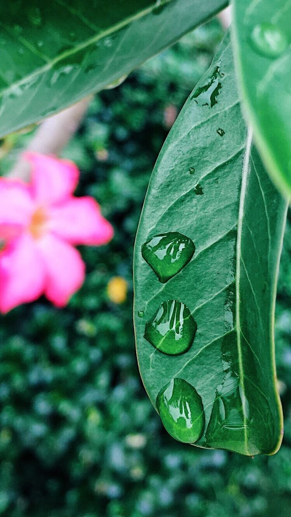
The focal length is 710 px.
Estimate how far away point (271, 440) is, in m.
0.10
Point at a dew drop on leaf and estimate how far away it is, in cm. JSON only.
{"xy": [228, 410], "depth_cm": 10.2}
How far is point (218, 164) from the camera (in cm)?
10.4
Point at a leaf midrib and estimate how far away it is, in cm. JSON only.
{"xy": [238, 275], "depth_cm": 10.3}
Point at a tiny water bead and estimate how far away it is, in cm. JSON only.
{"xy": [181, 411], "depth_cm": 10.3}
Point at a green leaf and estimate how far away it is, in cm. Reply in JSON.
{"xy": [211, 277], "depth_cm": 10.4}
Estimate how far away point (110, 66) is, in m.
0.10
